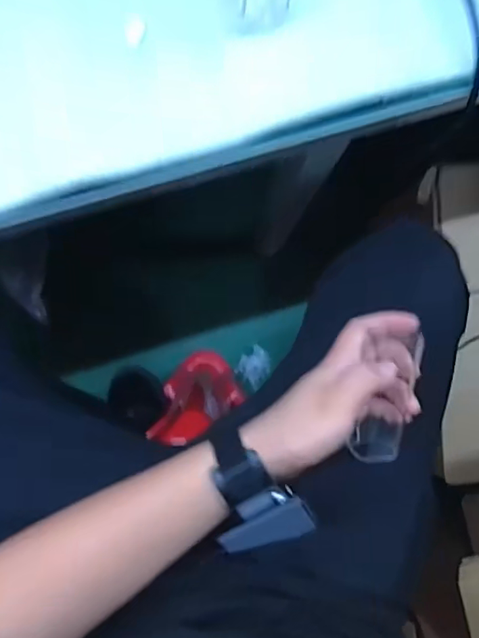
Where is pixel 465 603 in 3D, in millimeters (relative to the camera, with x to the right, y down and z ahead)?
(236, 299, 499)

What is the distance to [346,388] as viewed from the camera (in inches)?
13.52

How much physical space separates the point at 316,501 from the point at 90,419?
27.7 centimetres

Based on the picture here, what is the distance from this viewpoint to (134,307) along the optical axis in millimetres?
1356

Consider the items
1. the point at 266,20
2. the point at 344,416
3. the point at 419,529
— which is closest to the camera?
the point at 344,416

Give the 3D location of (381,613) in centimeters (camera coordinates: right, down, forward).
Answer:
(11.3, 23.6, 38.4)

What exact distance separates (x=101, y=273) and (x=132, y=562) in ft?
3.328

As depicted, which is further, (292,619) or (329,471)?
(329,471)

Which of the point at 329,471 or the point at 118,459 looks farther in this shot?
the point at 118,459

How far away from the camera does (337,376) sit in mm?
349

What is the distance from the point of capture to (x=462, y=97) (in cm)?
41.5

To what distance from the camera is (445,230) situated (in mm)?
800

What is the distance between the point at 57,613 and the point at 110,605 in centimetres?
3.6

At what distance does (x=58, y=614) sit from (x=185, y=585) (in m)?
0.110

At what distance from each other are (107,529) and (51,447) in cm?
21.3

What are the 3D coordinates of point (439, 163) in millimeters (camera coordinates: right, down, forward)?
(287, -214, 781)

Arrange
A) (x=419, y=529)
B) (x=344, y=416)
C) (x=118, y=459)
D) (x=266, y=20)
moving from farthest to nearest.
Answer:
1. (x=118, y=459)
2. (x=419, y=529)
3. (x=266, y=20)
4. (x=344, y=416)

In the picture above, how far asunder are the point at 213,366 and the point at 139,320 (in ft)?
1.179

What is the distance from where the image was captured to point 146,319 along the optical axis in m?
1.395

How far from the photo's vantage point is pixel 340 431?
1.128 feet

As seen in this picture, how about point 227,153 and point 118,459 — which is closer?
point 227,153

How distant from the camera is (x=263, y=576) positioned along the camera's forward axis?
40.6 centimetres

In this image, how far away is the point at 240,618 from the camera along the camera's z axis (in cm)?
37.9
